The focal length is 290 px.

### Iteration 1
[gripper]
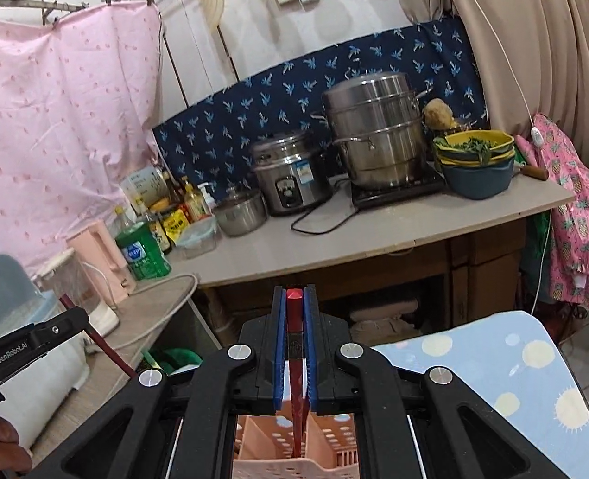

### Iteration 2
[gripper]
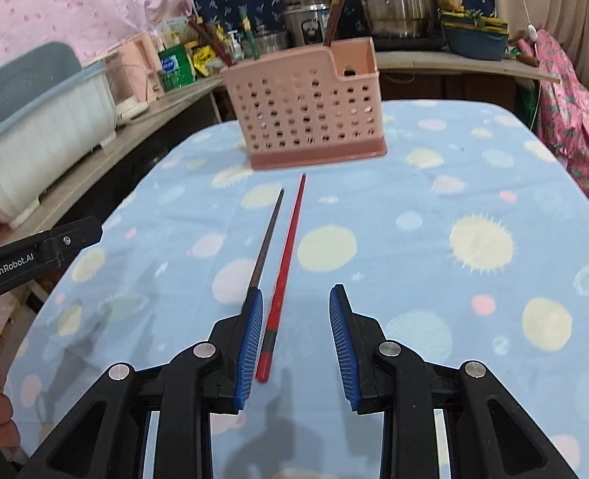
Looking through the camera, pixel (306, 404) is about 15.8 cm away.
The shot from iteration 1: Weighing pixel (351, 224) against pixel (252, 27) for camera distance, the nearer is pixel (351, 224).
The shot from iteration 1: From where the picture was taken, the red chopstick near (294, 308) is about 11.8 cm away.
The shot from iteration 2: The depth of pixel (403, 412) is 5.4 cm.
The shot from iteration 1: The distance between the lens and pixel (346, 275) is 77.3 cm.
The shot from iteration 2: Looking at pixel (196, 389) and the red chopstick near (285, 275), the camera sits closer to pixel (196, 389).
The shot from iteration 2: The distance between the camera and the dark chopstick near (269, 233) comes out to 28.0 cm.
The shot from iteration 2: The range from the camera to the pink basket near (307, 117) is 32.3 cm.
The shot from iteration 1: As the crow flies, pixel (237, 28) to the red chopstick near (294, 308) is 133.8 cm.
